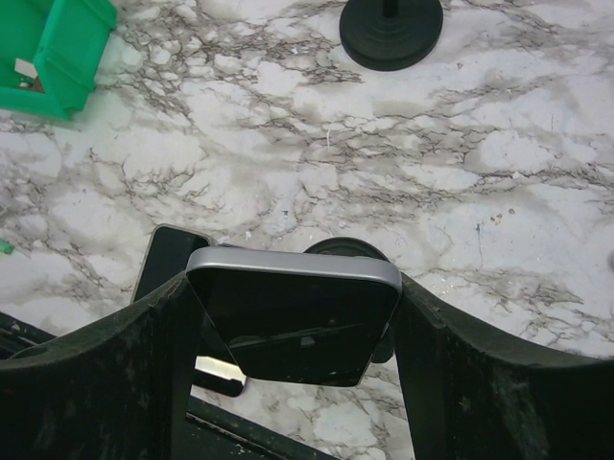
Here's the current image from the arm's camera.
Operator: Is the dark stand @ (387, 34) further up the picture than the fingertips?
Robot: yes
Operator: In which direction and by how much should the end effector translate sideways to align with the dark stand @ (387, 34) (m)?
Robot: 0.091 meters right
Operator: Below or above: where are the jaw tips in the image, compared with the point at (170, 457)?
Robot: above
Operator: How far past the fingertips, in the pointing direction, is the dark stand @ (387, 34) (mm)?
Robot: 341 millimeters
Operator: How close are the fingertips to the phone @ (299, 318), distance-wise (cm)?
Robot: 1.4 centimeters
